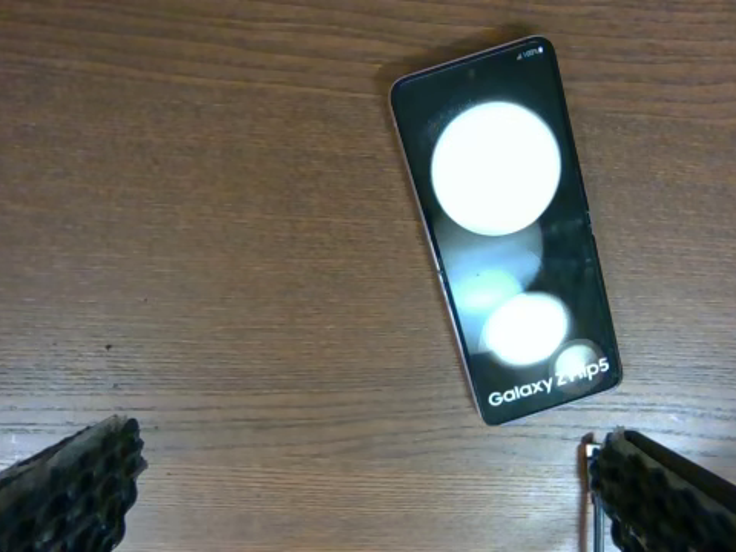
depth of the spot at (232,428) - 242 millimeters
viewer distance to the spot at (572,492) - 255 millimeters
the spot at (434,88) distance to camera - 204 millimeters
